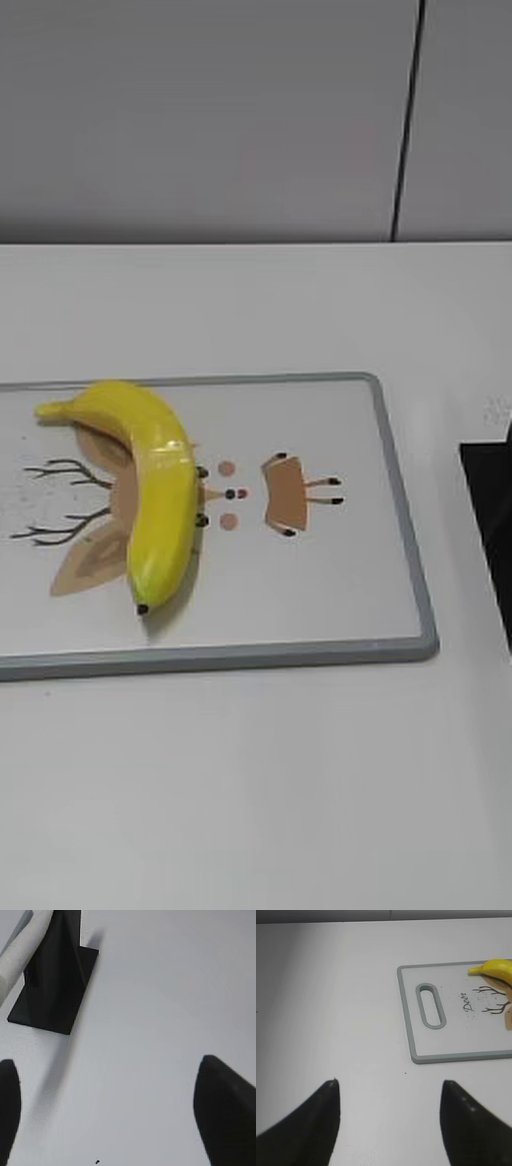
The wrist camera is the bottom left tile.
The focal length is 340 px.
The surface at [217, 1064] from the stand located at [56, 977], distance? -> 0.317 metres.
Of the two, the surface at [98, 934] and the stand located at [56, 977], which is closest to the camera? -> The stand located at [56, 977].
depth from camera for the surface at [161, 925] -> 0.550 metres.
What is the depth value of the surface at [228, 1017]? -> 0.459 metres.
